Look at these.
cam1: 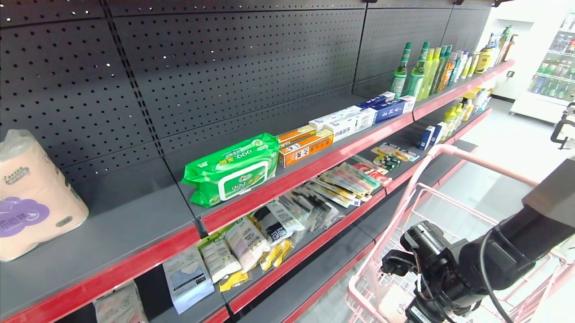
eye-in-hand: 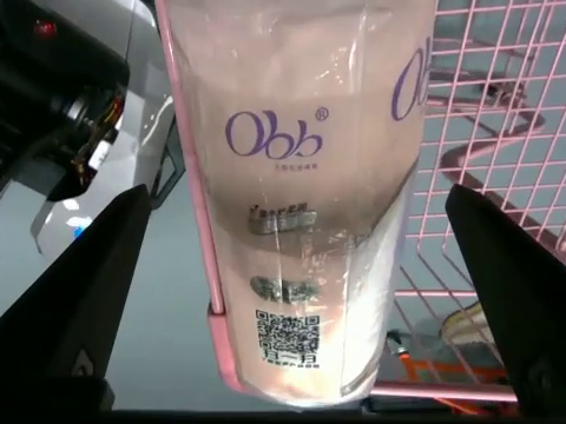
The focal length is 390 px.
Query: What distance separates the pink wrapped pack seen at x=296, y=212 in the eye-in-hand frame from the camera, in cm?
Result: 12.5 cm.
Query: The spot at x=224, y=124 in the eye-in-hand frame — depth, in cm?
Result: 11.4 cm.
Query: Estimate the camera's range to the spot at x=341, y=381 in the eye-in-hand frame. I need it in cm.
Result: 18.7 cm.
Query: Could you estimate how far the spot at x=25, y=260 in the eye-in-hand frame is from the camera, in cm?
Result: 92.5 cm.
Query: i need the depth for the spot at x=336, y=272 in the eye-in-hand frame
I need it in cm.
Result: 14.2 cm.
